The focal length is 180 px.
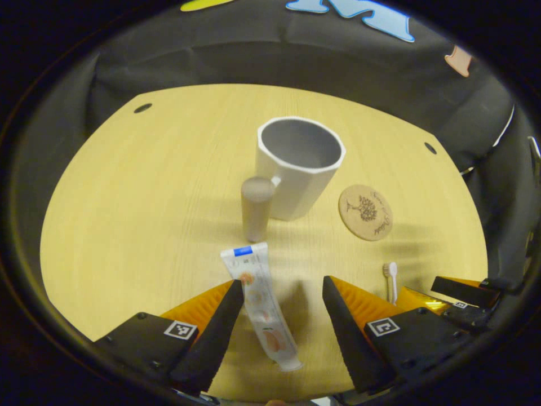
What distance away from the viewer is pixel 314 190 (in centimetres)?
17.4

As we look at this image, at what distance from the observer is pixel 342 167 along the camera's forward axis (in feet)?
0.986

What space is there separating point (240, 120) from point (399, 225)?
0.390 metres

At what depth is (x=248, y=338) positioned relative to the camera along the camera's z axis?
0.494 feet

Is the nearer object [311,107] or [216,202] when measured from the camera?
[216,202]

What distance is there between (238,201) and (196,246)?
90 millimetres

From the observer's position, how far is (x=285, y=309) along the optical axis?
0.569 ft

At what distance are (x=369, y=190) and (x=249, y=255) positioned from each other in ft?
0.740

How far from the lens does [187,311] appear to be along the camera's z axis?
0.087 m

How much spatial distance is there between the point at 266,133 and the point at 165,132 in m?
0.285

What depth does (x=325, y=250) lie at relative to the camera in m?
0.216

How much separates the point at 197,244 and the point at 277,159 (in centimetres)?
15.5

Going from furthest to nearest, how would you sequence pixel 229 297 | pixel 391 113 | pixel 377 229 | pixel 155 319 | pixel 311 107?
pixel 391 113
pixel 311 107
pixel 377 229
pixel 229 297
pixel 155 319

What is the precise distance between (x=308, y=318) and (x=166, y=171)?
0.324 meters

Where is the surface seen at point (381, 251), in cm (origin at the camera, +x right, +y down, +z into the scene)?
(16.2, 8.0, 21.9)

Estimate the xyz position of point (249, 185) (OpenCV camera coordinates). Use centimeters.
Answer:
(-1.5, -1.4, 12.3)

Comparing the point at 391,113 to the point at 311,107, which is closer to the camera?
the point at 311,107

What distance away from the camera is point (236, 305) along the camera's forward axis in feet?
0.393

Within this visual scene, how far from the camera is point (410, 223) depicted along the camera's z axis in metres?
0.249

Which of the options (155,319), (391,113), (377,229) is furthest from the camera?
(391,113)

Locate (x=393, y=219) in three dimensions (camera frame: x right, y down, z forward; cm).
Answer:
(20.2, 3.0, 24.7)

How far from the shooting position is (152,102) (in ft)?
1.348

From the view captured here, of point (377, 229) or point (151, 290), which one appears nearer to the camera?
point (151, 290)
